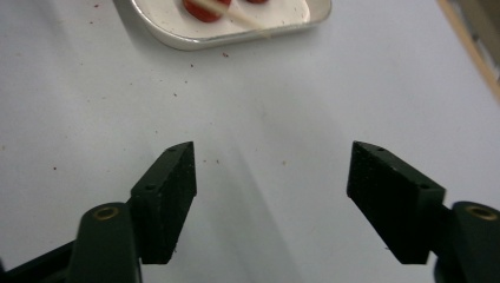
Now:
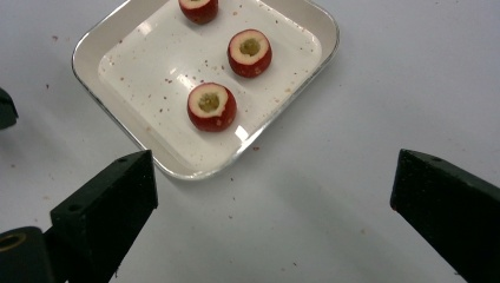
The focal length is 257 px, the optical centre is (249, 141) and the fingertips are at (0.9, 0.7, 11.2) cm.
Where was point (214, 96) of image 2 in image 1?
out of view
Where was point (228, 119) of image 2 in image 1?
[213, 16]
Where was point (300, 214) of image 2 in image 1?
[240, 124]
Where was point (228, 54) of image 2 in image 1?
out of view
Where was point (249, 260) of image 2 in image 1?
[176, 138]
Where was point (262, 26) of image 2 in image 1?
out of view
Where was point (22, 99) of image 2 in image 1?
out of view
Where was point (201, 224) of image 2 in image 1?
[141, 85]
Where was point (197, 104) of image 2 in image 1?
out of view
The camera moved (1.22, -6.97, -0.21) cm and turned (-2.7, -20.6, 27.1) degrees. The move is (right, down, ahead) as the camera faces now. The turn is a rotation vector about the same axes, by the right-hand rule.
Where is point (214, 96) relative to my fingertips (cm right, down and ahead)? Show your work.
Match in image 1: out of view, so can't triangulate
Depth ≈ 16.1 cm
Right of the camera = (x - centre x) * depth / focal length = (214 - 249) * 16.1 / 257 = -2.2 cm
Down from the camera = (y - centre y) * depth / focal length = (96 - 141) * 16.1 / 257 = -2.8 cm
Offset = (right, down, depth) - fingertips = (-2.2, -2.8, 16.1) - (0.9, 0.7, 11.2) = (-3.1, -3.5, 4.9) cm
Between the fingers? no
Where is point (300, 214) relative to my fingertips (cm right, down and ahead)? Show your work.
Match in image 1: (240, 124)
Lens distortion: small
Corrected for the turn = (240, 124) rotated by (2.7, 20.6, -27.1) degrees = (322, 95)
Shift in y = 95 - 214 = -119 px
Pixels from centre = 95 - 141 = -46 px
Depth = (focal length * move down - pixels from centre * move ahead) / shift = (257 * (-6.97) - (-46) * (-0.21)) / (-119) = (-1791.29 - 9.66) / (-119) = -1800.95 / (-119) = 15.1 cm
Right of the camera = (x - centre x) * depth / focal length = (300 - 249) * 15.1 / 257 = 3.0 cm
Down from the camera = (y - centre y) * depth / focal length = (214 - 141) * 15.1 / 257 = 4.3 cm
Offset = (right, down, depth) - fingertips = (3.0, 4.3, 15.1) - (0.9, 0.7, 11.2) = (2.1, 3.6, 3.9) cm
Between the fingers? no
